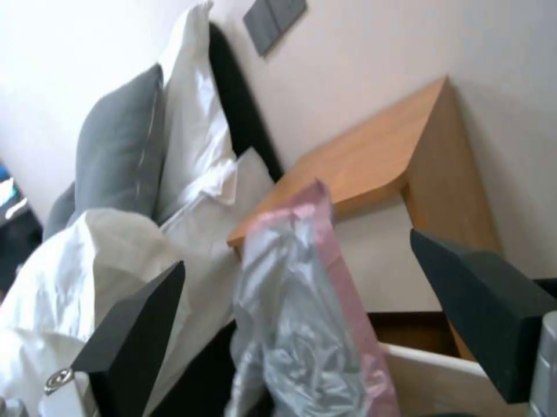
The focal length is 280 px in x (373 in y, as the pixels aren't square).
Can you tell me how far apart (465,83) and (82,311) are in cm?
72.3

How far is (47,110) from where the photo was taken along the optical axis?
1574 millimetres

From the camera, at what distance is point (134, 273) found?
0.454 meters

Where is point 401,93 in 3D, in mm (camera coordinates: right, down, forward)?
(266, -192, 612)

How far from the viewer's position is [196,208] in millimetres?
666

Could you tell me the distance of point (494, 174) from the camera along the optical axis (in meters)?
0.572

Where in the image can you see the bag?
(307, 313)

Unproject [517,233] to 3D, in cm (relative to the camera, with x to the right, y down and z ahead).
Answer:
(50.6, 3.6, 59.0)

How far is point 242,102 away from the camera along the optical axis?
0.826 metres

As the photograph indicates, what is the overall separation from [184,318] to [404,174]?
1.390 feet

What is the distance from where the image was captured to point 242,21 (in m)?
0.766

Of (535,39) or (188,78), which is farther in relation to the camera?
(188,78)

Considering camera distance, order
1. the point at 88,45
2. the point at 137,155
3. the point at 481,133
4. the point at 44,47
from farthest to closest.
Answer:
the point at 44,47, the point at 88,45, the point at 137,155, the point at 481,133

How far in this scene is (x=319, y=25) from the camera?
65.7 centimetres

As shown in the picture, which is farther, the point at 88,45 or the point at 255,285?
the point at 88,45

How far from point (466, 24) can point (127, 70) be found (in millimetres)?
1117

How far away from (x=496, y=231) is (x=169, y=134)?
0.808 meters

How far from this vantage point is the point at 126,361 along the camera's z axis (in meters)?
0.085
